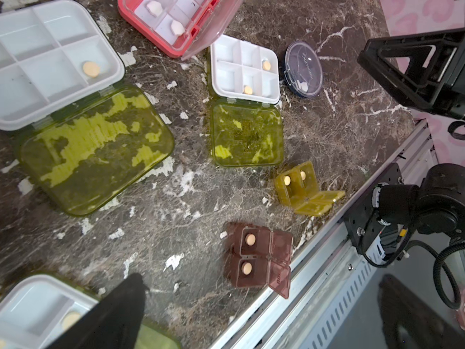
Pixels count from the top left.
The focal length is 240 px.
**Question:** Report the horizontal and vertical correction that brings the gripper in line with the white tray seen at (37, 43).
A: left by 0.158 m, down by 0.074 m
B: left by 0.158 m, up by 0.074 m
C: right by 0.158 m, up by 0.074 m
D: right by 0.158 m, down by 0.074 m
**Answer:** B

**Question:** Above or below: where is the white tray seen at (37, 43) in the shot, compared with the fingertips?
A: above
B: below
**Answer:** A

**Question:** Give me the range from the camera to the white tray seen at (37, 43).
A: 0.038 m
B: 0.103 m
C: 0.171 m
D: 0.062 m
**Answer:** C

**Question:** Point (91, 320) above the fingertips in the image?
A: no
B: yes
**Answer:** A

